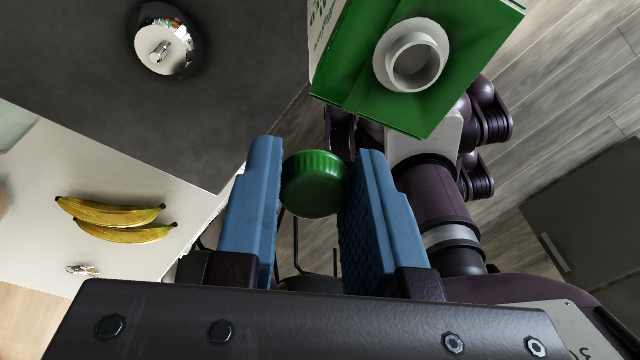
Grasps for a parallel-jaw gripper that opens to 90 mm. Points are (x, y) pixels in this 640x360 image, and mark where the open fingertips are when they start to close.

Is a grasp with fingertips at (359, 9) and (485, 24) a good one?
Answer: No

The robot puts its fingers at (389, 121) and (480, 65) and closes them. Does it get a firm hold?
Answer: No

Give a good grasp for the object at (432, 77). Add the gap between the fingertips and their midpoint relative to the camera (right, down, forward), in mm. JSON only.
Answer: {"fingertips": [[365, 88], [461, 23]], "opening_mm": 44, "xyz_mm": [38, -51, 141]}

